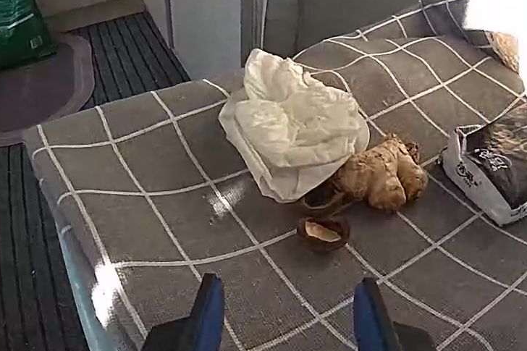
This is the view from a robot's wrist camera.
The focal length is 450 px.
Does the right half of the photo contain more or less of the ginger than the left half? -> More.
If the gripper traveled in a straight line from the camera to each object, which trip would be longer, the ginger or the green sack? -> The green sack.
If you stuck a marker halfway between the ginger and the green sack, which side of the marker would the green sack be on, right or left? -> Left.
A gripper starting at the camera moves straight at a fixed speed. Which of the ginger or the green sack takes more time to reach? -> The green sack.
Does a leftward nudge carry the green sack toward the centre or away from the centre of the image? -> Away from the centre.
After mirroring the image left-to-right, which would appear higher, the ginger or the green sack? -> The green sack.
